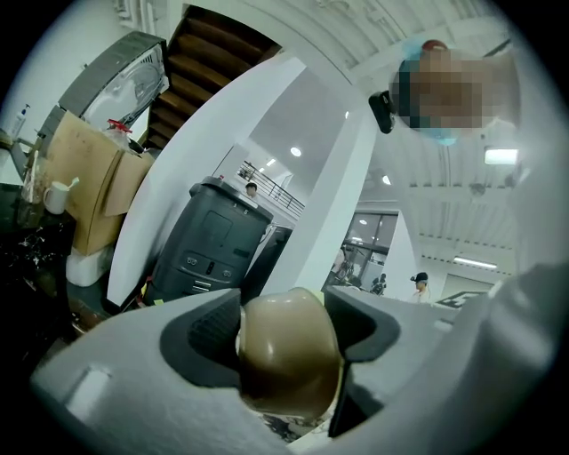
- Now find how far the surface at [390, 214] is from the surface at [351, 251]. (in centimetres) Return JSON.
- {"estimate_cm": 246}
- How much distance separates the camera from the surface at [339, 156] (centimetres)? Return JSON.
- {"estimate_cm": 86}
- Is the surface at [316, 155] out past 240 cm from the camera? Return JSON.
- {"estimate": true}
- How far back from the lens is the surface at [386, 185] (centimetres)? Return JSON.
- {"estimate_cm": 467}
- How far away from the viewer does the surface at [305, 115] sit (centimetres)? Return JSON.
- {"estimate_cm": 349}
